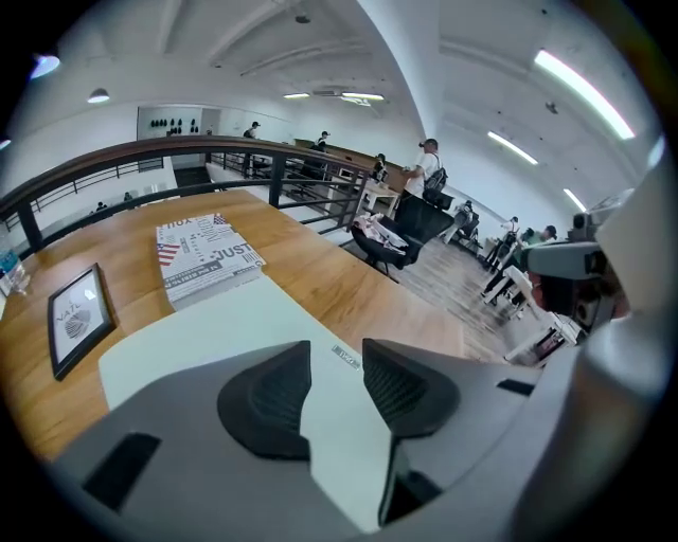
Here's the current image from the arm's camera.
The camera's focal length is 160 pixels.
Query: If I'm looking through this camera, how far away is point 388,234? Give it in meters. Round it.
Result: Roughly 1.40 meters.
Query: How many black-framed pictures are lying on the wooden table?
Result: There is one black-framed picture on the table.
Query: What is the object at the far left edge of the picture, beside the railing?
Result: It is a clear plastic bottle.
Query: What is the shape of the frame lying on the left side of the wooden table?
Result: Rectangular.
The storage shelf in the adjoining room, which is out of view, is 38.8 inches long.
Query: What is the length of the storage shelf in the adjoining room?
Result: 38.8 inches.
